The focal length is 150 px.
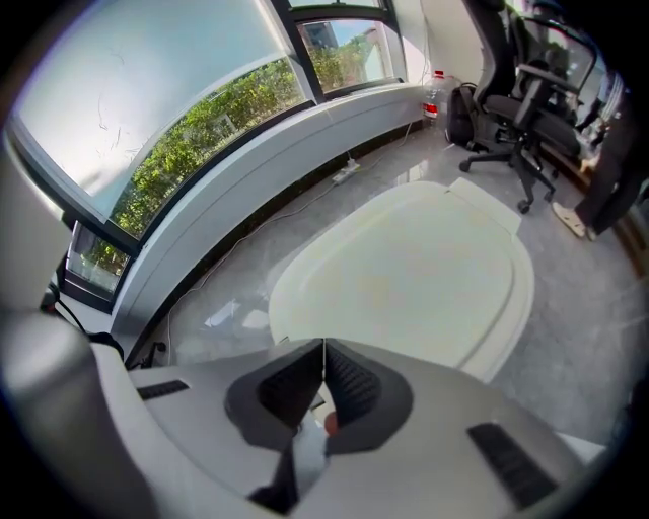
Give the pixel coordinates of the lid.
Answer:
(415, 274)

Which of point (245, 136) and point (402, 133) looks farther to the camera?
point (402, 133)

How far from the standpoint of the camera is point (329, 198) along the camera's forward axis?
0.794m

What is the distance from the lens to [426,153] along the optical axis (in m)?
0.750

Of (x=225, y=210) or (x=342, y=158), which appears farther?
(x=342, y=158)

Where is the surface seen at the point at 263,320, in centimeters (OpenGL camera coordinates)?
(-27.3, -25.5, -58.7)

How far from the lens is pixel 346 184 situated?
805mm

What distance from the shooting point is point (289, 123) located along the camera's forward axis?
2.051 feet

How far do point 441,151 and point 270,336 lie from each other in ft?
4.603

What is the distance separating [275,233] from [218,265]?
44.5 centimetres

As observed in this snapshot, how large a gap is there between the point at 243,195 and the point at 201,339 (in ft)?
2.725

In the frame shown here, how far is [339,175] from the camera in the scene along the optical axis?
2.675ft

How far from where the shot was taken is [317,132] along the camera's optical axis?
661 millimetres

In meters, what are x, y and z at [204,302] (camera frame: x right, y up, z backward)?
(-0.744, -0.255, -0.752)

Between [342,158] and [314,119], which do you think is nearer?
[314,119]

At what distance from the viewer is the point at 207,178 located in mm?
625

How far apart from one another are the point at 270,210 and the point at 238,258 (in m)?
0.341

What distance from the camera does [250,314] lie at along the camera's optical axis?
24.41 inches
